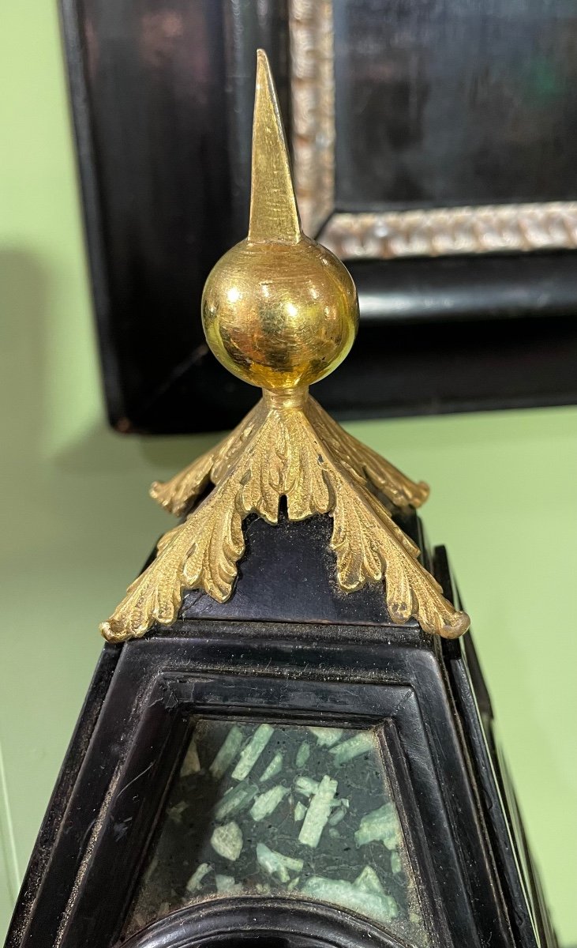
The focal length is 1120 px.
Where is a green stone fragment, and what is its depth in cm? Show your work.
Pixel: (351, 897)
Opposite edges: (305, 882), (398, 912)
Span in pixels = sqrt((398 - 305)^2 + (912 - 882)^2) = 98 px
Physical span ≈ 2.1 cm
Distance from the camera = focal length * physical span / span in pixels = 1120 * 2.1 / 98 = 24.0 cm
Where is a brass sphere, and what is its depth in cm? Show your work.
Pixel: (279, 312)
Opposite edges: (204, 299), (357, 325)
Span in pixels = sqrt((357 - 204)^2 + (325 - 299)^2) = 155 px
Physical span ≈ 3.2 cm
Distance from the camera = focal length * physical span / span in pixels = 1120 * 3.2 / 155 = 23.1 cm
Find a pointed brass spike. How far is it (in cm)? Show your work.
Pixel: (271, 169)
Opposite edges: (261, 49), (277, 241)
Span in pixels = sqrt((277 - 261)^2 + (241 - 49)^2) = 193 px
Physical span ≈ 3.8 cm
Distance from the camera = focal length * physical span / span in pixels = 1120 * 3.8 / 193 = 22.1 cm
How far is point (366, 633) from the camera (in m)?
0.231
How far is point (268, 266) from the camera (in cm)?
22.3
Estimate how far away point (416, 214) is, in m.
0.319
